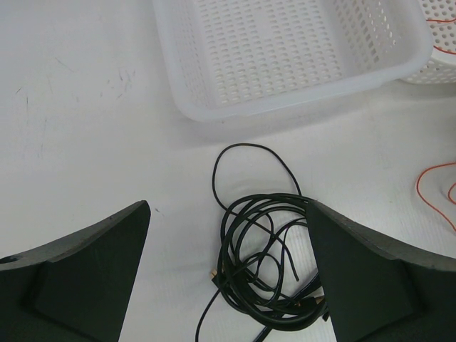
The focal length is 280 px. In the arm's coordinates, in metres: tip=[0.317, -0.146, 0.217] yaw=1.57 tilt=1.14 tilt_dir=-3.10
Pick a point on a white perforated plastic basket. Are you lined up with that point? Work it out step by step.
White perforated plastic basket: at (299, 100)
Where the gripper would land if lowered vertically: (244, 229)
Offset right in the picture ≈ 0.060 m
Offset up in the picture ≈ 0.118 m
Picture right, in the arm's axes = (cos(yaw), sin(yaw)) = (cos(1.57), sin(1.57)) = (0.001, 1.000)
Picture up, in the arm's axes = (-sin(yaw), cos(yaw)) = (-1.000, 0.001)
Move = offset right × picture right + offset up × picture up = 0.060 × (0.001, 1.000) + 0.118 × (-1.000, 0.001) = (-0.118, 0.060) m
Target = tip + move = (0.317, -0.146) + (-0.118, 0.060) = (0.199, -0.086) m
Distance to move = √((-0.118)² + 0.060²) = 0.132 m
Lined up (within 0.02 m)? 0.132 ≥ 0.02, so no
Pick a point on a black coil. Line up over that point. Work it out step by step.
Black coil: at (231, 285)
Where the gripper would land if lowered vertically: (244, 229)
Offset right in the picture ≈ -0.014 m
Offset up in the picture ≈ -0.062 m
Picture right, in the arm's axes = (cos(yaw), sin(yaw)) = (cos(1.57), sin(1.57)) = (0.001, 1.000)
Picture up, in the arm's axes = (-sin(yaw), cos(yaw)) = (-1.000, 0.001)
Move = offset right × picture right + offset up × picture up = -0.014 × (0.001, 1.000) + (-0.062) × (-1.000, 0.001) = (0.062, -0.014) m
Target = tip + move = (0.317, -0.146) + (0.062, -0.014) = (0.379, -0.160) m
Distance to move = √(0.062² + (-0.014)²) = 0.064 m
Already lined up (within 0.02 m)? 0.064 ≥ 0.02, so no
